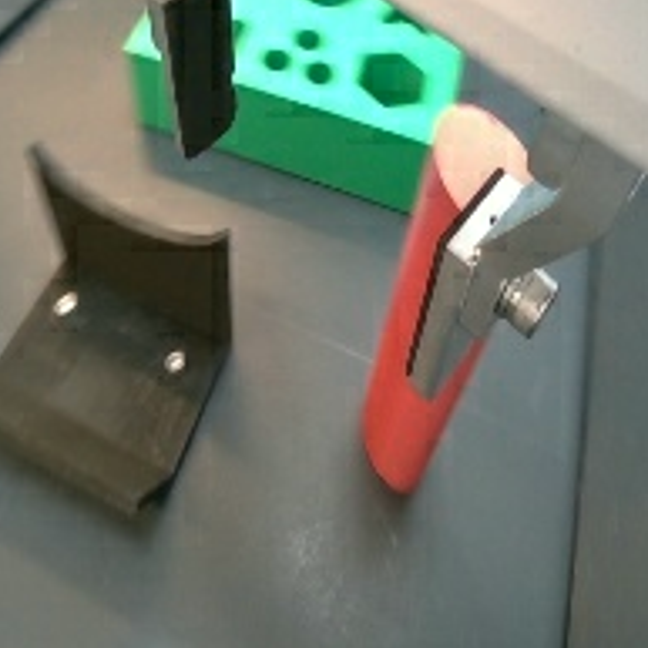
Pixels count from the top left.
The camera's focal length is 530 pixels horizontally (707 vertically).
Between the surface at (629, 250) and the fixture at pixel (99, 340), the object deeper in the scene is the surface at (629, 250).
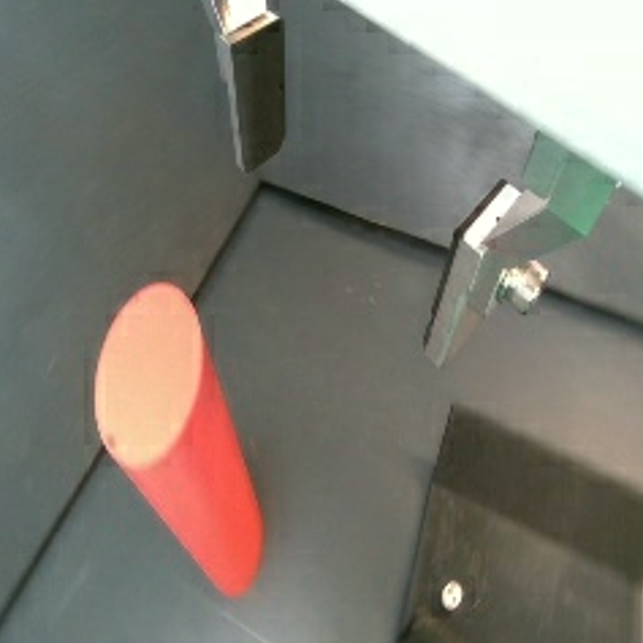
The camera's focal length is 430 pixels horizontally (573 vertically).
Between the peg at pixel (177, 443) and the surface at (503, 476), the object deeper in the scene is the surface at (503, 476).
